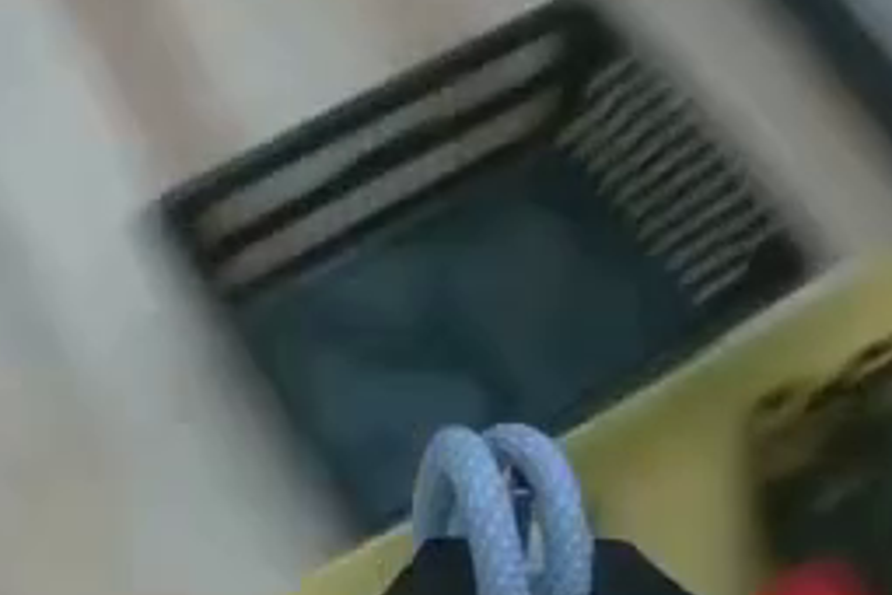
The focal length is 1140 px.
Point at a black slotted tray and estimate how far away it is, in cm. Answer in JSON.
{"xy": [501, 236], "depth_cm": 36.6}
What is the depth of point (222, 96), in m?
0.384
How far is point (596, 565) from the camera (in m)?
0.099
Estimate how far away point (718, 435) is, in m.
0.340
